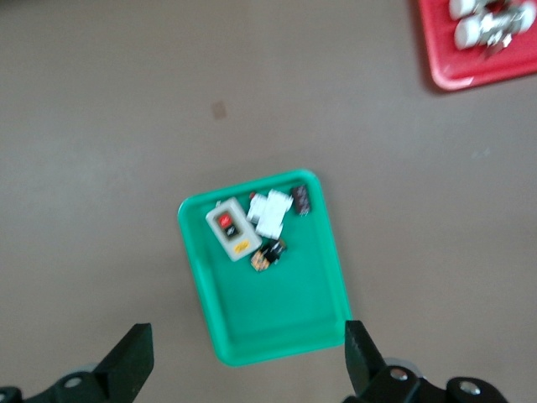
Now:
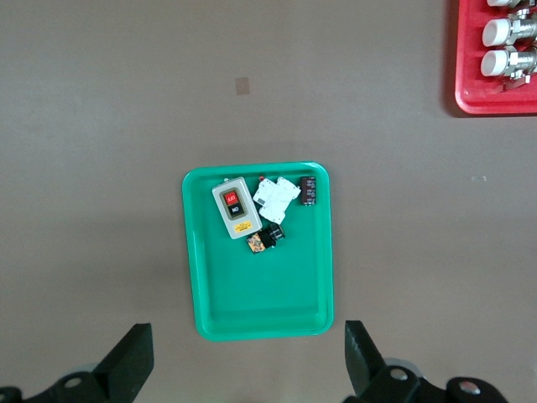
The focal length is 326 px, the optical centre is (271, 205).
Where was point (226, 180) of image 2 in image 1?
[218, 204]
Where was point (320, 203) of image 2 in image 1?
[315, 210]
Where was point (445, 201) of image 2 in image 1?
[449, 183]
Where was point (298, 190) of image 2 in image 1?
[290, 201]
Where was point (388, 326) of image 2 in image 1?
[415, 325]
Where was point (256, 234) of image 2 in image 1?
[258, 252]
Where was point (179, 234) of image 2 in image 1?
[185, 264]
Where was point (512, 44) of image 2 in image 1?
[482, 9]
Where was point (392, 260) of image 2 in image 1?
[404, 255]
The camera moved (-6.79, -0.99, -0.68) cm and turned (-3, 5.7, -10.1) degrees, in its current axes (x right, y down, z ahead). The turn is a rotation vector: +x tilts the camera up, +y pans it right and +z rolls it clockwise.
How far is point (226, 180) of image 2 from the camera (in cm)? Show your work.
Same point in image 1: (218, 204)
Lens distortion: small
Corrected for the turn = (218, 204) rotated by (3, -5.7, 10.1) degrees = (187, 174)
Shift in x = 187 - 226 = -39 px
Pixels from centre = 187 - 271 = -84 px
Depth = (focal length * move right - pixels from centre * move ahead) / shift = (326 * (-6.79) - (-84) * (-0.68)) / (-39) = (-2213.54 - 57.12) / (-39) = -2270.66 / (-39) = 58.2 cm
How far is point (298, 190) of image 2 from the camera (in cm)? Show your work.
Same point in image 1: (290, 201)
Lens distortion: small
Corrected for the turn = (290, 201) rotated by (3, -5.7, 10.1) degrees = (260, 185)
Shift in x = 260 - 298 = -38 px
Pixels from centre = 260 - 271 = -11 px
Depth = (focal length * move right - pixels from centre * move ahead) / shift = (326 * (-6.79) - (-11) * (-0.68)) / (-38) = (-2213.54 - 7.48) / (-38) = -2221.02 / (-38) = 58.4 cm
